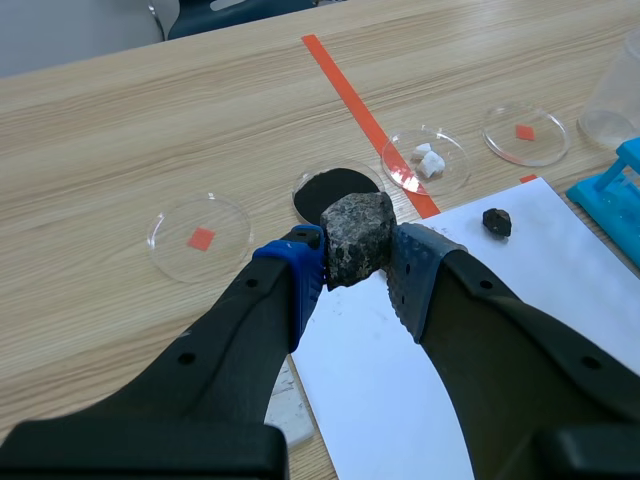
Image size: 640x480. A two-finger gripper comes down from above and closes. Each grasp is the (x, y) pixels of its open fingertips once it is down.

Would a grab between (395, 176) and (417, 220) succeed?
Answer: No

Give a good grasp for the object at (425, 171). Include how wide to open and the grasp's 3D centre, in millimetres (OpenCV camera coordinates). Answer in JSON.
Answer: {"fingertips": [[402, 138], [453, 189]], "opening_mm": 79, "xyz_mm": [101, -83, 386]}

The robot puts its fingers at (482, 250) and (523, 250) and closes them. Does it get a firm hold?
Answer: No

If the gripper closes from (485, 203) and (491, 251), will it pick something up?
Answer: Yes

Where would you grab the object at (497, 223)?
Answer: [[469, 213], [520, 241]]

